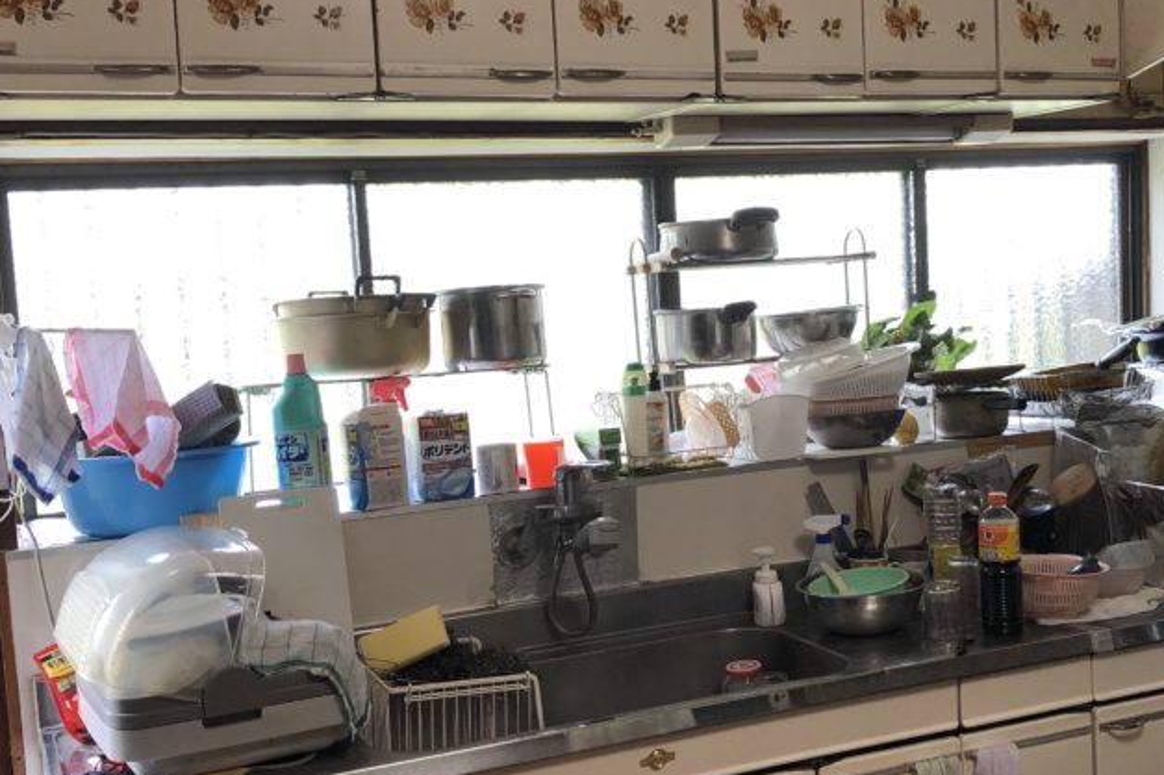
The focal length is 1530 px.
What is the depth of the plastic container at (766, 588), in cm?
307.3
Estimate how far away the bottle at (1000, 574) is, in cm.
292.5
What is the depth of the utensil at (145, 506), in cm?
274.5
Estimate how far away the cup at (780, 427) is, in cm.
328.0
